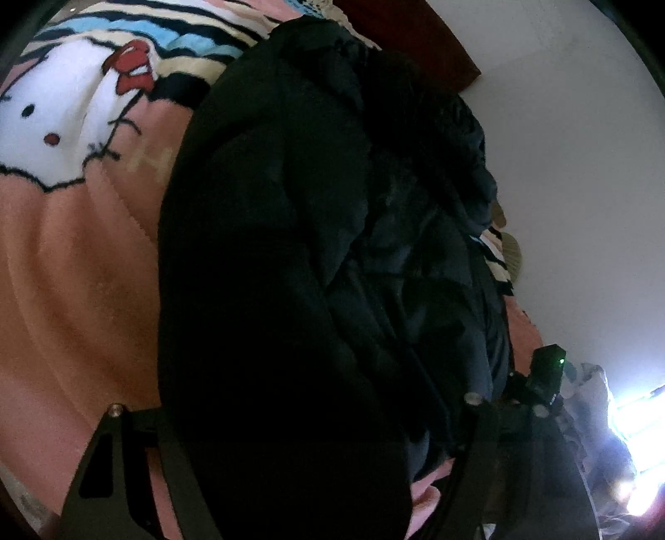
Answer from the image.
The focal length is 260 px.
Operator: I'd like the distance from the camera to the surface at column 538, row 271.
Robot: approximately 813 mm
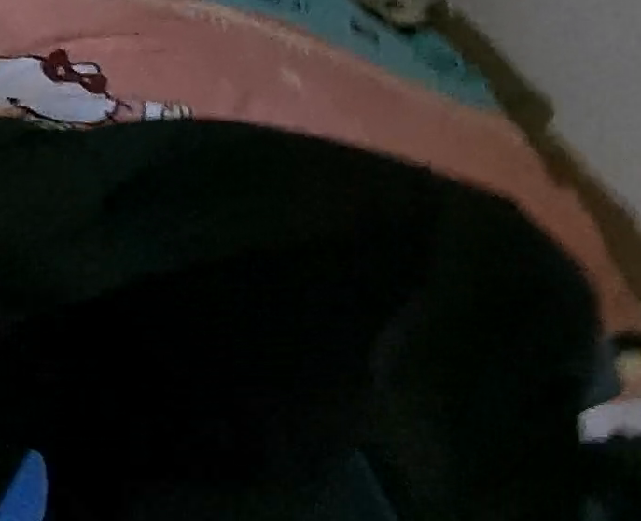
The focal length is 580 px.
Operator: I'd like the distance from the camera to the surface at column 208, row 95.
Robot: approximately 636 mm
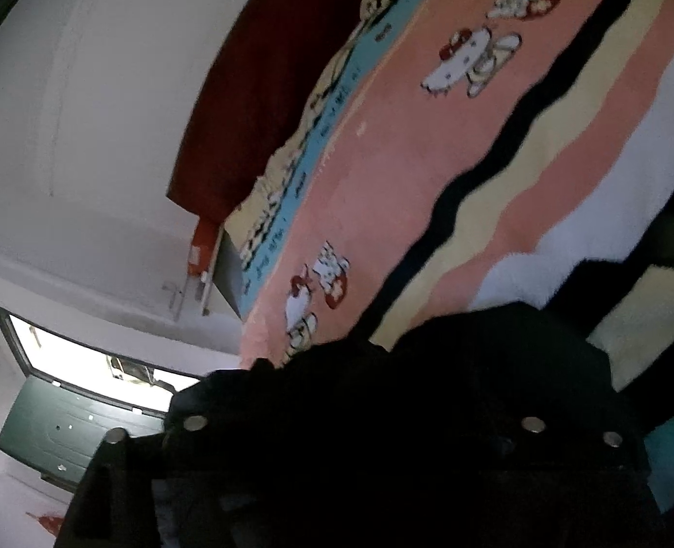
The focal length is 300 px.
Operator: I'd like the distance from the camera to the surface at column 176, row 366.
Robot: approximately 1338 mm
